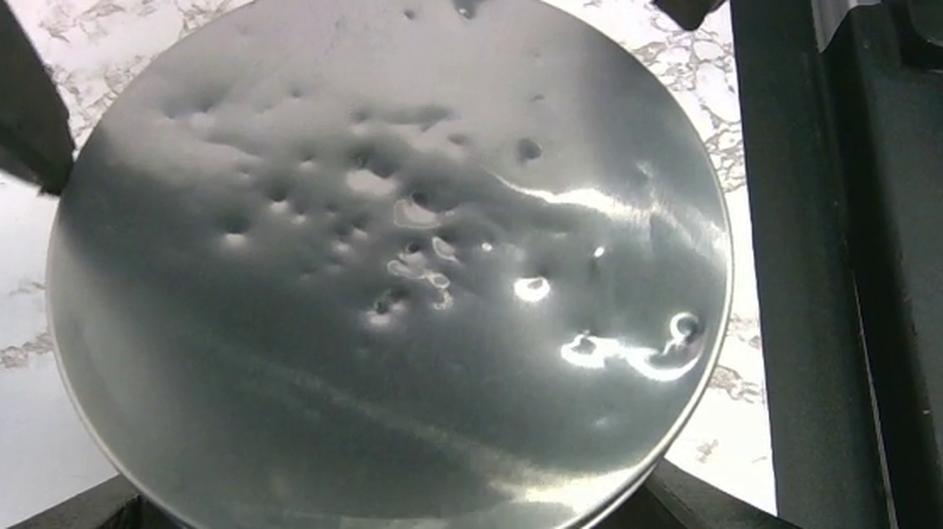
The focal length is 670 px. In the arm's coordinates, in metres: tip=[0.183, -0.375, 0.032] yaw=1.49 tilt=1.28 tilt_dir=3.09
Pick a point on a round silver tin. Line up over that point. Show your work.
Round silver tin: at (391, 266)
Spot straight below the gripper: (409, 435)
Error right in the picture ≈ 0.005 m (measured in the arm's xy plane; from this camera angle, the point appears left of the landing spot)
Error up in the picture ≈ -0.003 m
Picture right, in the arm's axes = (cos(yaw), sin(yaw)) = (cos(1.49), sin(1.49)) = (0.081, 0.997)
Picture up, in the arm's axes = (-sin(yaw), cos(yaw)) = (-0.997, 0.081)
Move = error right × picture right + error up × picture up = 0.005 × (0.081, 0.997) + (-0.003) × (-0.997, 0.081) = (0.003, 0.005) m
New position = tip + move = (0.183, -0.375) + (0.003, 0.005) = (0.186, -0.370) m
Length of the move = √(0.003² + 0.005²) = 0.006 m
Lined up already (within 0.02 m)? 0.006 < 0.02, so yes
